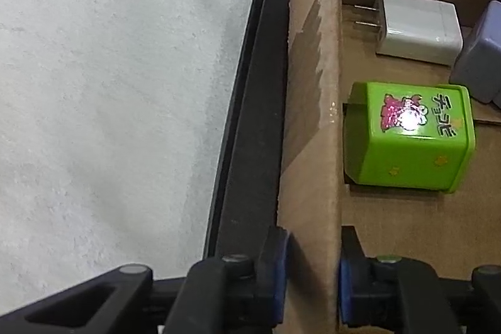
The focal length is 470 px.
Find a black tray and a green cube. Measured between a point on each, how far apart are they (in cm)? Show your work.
Black tray: pixel (248, 58), depth ≈ 22.1 cm
Green cube: pixel (409, 144), depth ≈ 18.0 cm
Offset in the image plane ≈ 7.9 cm
Depth offset = 22.1 - 18.0 = 4.1 cm
Straight-line distance = sqrt(offset in the image plane^2 + depth offset^2) = sqrt(7.9^2 + 4.1^2) = 8.9 cm
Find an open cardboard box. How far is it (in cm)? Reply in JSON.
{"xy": [311, 95], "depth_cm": 14.5}
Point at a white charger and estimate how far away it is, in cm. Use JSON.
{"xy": [419, 24], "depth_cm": 22.6}
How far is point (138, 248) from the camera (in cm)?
18.4
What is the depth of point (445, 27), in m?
0.228
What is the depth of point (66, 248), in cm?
17.7
